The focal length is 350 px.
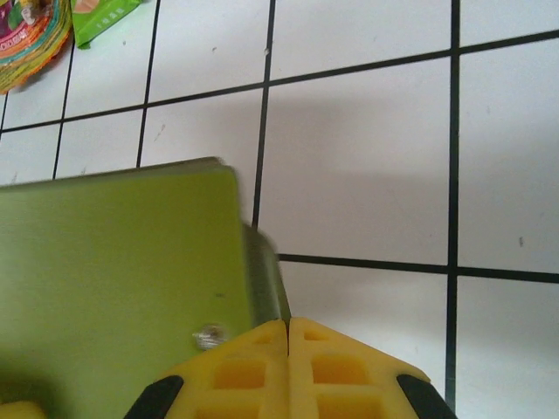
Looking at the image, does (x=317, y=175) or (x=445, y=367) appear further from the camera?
(x=317, y=175)

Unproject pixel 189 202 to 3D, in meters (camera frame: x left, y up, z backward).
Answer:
(0.023, 0.003, -0.089)

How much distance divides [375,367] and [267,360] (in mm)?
21

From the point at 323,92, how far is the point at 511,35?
0.283 feet

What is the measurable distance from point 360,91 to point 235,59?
8.6 centimetres

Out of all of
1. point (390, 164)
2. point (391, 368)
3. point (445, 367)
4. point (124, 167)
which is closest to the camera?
point (391, 368)

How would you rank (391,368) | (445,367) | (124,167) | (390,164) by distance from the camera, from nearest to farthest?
(391,368), (445,367), (390,164), (124,167)

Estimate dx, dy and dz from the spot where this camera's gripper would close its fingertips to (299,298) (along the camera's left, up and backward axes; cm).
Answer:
(-0.8, -0.9, -8.3)

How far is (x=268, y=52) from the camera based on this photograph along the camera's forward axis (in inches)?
8.08

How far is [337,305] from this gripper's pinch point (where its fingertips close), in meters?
0.079

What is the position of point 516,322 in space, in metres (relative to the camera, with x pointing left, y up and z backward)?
(-0.094, -0.043, -0.134)

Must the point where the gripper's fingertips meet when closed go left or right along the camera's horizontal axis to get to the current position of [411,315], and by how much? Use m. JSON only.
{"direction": "right", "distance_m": 0.057}

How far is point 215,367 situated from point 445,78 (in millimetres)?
157

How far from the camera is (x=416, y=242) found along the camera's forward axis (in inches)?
6.10

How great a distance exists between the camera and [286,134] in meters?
0.192

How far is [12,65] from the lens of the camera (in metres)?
0.287

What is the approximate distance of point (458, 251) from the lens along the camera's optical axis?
147 millimetres

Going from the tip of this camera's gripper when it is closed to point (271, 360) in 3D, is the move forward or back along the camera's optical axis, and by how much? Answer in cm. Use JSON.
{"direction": "back", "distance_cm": 2.3}

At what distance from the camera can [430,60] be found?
16.3 cm

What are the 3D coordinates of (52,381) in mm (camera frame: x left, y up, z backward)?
(67, -50, -100)

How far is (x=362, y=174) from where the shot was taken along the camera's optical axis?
0.170 meters

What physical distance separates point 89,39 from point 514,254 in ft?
1.094

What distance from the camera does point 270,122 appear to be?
198mm

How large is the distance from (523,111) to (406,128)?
4.7 centimetres

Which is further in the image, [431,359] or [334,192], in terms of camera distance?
[334,192]

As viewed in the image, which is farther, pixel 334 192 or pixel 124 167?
pixel 124 167

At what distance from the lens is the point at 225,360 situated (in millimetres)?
70
